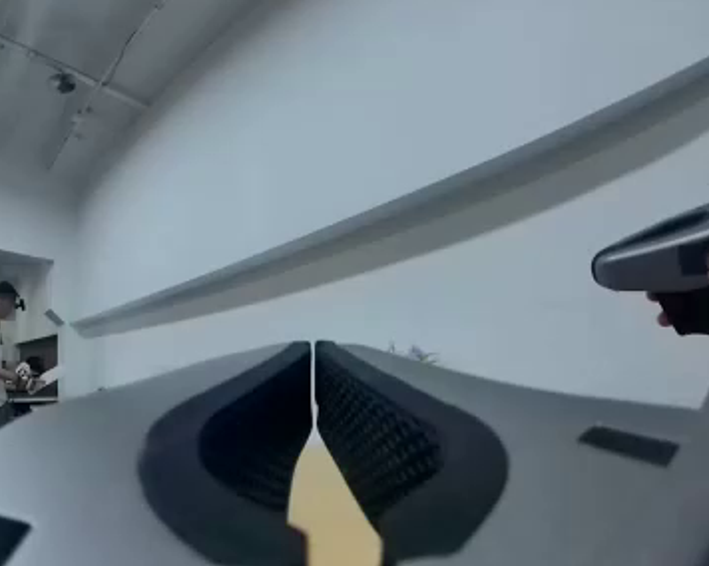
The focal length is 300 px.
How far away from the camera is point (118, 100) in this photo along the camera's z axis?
1622 mm

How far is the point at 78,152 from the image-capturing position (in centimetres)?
200.1

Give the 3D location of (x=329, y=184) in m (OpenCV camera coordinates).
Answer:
(-0.079, -0.328, 0.967)

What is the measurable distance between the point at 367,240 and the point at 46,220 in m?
3.343

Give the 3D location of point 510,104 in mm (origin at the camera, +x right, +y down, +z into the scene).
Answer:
(456, -463, 706)

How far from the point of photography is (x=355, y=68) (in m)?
0.931

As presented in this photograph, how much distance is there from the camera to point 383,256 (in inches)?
41.32

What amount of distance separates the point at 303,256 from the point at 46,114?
2858 millimetres

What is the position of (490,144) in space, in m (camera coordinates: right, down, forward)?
(0.384, -0.355, 0.738)

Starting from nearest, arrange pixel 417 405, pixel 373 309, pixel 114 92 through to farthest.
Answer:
pixel 417 405 → pixel 373 309 → pixel 114 92

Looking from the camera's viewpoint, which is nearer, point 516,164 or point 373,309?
point 516,164

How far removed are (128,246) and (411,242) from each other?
1790 mm

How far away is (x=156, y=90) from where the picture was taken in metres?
1.661

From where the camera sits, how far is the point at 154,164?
1581 mm

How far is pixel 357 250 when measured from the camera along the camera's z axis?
3.602 ft

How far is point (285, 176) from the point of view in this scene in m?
1.055

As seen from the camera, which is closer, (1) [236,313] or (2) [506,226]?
(2) [506,226]

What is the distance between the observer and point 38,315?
2.442 meters

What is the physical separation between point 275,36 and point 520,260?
148.7cm

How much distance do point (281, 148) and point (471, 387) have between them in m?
1.178

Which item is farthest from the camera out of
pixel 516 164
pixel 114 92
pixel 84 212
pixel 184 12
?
pixel 84 212

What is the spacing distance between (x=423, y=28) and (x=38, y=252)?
3.637 metres

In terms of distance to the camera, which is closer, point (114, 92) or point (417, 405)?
point (417, 405)
